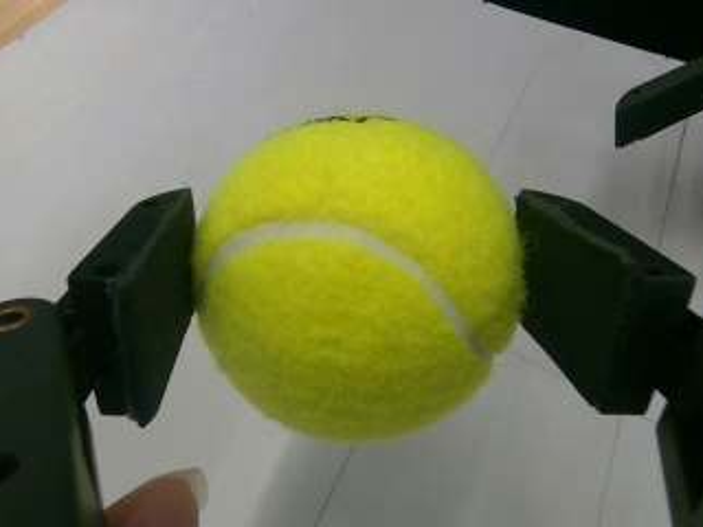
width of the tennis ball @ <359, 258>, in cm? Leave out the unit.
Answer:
5
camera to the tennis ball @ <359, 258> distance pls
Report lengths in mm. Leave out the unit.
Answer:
65
